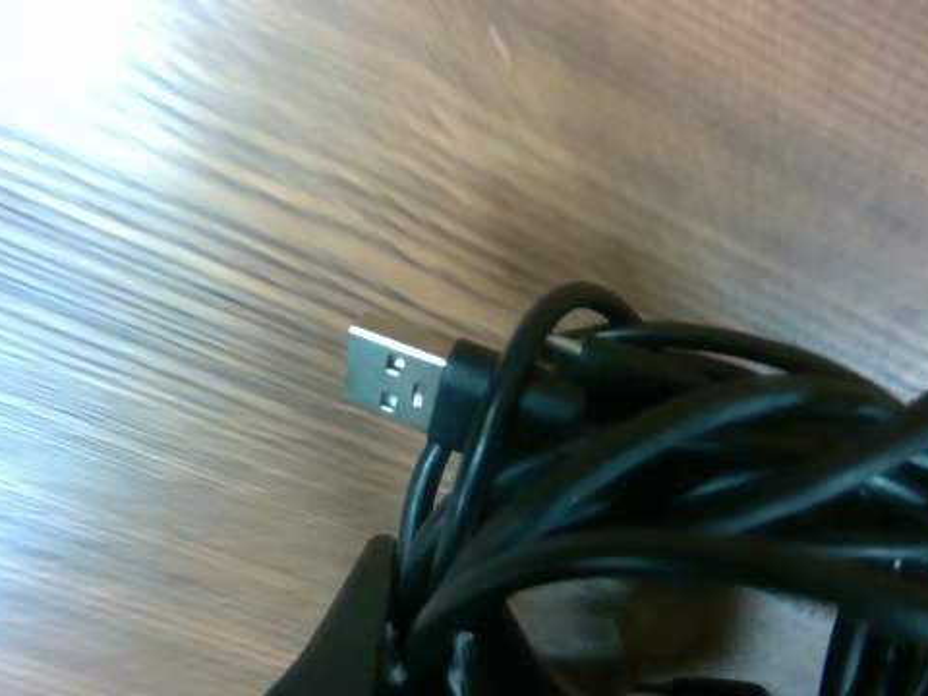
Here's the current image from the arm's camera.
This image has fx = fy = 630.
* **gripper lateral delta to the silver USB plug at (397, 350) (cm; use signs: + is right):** -0.3
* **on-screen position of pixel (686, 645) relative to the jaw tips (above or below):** below
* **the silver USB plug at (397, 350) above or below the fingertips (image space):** above
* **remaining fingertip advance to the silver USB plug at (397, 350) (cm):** 1.1
